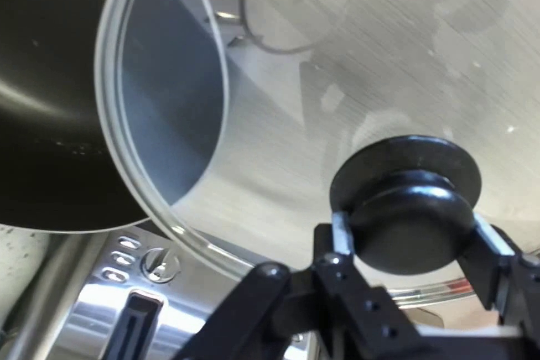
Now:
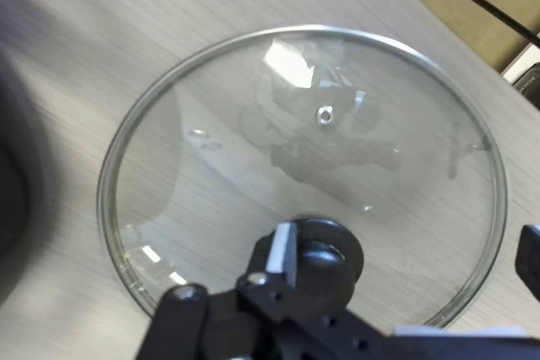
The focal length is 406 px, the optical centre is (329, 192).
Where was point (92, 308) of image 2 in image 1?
[256, 143]
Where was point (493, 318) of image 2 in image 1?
out of view
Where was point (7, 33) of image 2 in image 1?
out of view
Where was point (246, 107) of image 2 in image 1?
out of view
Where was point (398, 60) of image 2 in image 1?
out of view
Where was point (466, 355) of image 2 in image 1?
on the gripper
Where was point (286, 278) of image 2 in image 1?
on the gripper
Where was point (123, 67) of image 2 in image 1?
out of view
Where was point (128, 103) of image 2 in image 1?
out of view
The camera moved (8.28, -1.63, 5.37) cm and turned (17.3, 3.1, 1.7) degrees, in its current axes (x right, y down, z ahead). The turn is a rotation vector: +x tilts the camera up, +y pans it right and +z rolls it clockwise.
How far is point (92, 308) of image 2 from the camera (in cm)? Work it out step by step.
In image 1: (256, 143)
Lens distortion: small
Corrected for the turn = (256, 143) rotated by (-17.3, -3.1, -1.7) degrees = (232, 269)
Shift in x = 232 - 92 = 140 px
Pixels from centre = 232 - 329 = -97 px
Depth = (focal length * move right - pixels from centre * move ahead) / shift = (406 * 8.28 - (-97) * 5.37) / 140 = (3361.68 - (-520.89)) / 140 = 3882.57 / 140 = 27.7 cm
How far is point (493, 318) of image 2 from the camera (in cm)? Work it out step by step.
In image 1: out of view, so can't triangulate
Depth ~ 29.2 cm
